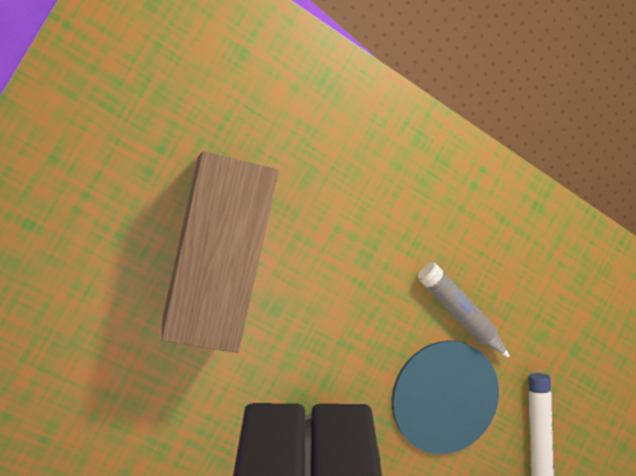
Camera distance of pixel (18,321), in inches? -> 15.4 inches
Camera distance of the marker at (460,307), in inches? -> 17.8 inches
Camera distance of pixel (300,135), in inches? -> 16.9 inches
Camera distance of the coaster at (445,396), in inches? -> 18.5 inches
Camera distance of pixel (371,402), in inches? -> 18.1 inches
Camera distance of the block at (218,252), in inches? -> 14.2 inches
